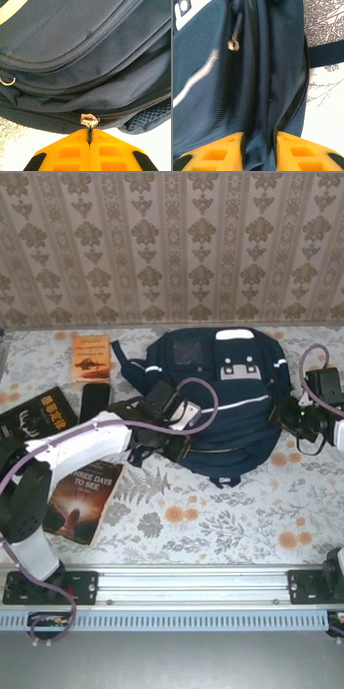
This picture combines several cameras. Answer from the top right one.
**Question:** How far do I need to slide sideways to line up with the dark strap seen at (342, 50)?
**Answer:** 89 millimeters right.

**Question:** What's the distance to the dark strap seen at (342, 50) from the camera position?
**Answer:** 146 millimeters.

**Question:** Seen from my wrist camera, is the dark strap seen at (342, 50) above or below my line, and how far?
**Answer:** 44 millimeters up.

